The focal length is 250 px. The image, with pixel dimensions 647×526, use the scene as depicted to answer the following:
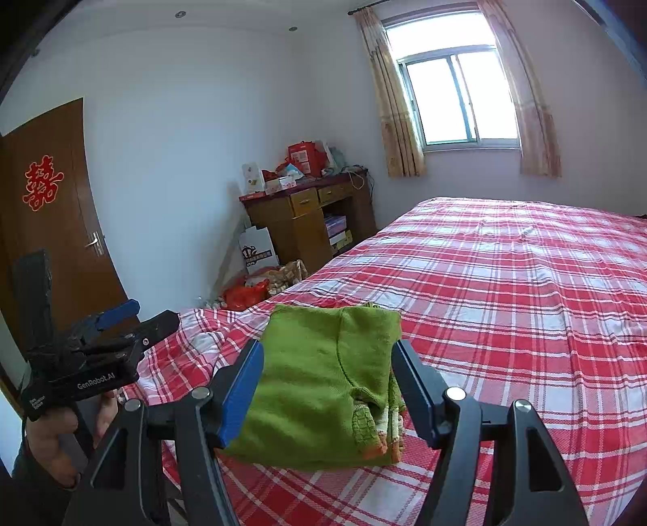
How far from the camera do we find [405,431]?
0.752 ft

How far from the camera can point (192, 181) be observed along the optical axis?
1.62 m

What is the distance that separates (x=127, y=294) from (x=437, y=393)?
1.88 metres

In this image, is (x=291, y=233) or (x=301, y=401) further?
(x=291, y=233)

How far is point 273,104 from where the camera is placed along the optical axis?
2025mm

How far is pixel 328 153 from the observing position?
2296 mm

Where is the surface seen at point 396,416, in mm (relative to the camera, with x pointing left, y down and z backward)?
(-74, 145, -226)

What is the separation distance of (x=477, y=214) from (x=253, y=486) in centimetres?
114.7

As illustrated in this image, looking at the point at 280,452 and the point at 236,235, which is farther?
the point at 236,235

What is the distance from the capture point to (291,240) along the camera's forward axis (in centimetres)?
183.8

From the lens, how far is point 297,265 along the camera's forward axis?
1765 millimetres

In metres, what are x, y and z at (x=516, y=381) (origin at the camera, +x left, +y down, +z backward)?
(-0.247, 0.134, -0.232)

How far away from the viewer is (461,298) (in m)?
0.43

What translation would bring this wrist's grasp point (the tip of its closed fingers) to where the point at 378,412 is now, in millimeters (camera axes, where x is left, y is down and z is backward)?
(-53, 103, -100)

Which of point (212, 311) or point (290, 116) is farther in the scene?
point (290, 116)

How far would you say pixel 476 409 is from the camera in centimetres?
6.4

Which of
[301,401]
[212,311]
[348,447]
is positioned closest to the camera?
[348,447]

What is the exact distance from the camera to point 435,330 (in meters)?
0.38

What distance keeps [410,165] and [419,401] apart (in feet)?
7.57

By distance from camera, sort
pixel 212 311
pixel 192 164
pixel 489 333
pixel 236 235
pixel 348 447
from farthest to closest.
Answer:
1. pixel 236 235
2. pixel 192 164
3. pixel 212 311
4. pixel 489 333
5. pixel 348 447

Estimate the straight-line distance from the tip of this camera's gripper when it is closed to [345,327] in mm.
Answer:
242

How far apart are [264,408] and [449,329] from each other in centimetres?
30.5

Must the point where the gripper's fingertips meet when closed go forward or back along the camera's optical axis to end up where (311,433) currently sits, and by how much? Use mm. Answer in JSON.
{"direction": "forward", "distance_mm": 91}

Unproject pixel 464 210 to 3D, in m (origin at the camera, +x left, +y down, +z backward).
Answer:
(-0.644, -0.318, -1.005)

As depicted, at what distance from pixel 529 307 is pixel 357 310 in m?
0.33

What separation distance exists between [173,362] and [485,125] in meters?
2.52

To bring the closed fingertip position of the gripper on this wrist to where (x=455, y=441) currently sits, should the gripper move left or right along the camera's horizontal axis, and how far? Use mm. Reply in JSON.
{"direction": "right", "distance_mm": 36}
